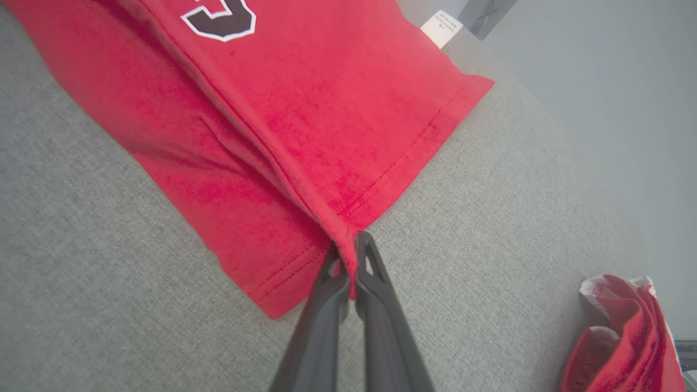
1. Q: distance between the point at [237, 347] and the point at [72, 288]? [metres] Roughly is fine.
About 0.08 metres
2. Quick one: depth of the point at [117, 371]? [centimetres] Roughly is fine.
About 11 centimetres
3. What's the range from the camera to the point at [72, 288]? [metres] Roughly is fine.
About 0.11 metres
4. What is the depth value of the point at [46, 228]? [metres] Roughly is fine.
About 0.11 metres
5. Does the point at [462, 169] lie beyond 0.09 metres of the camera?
Yes
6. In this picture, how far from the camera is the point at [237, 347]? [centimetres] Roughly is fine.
About 12 centimetres
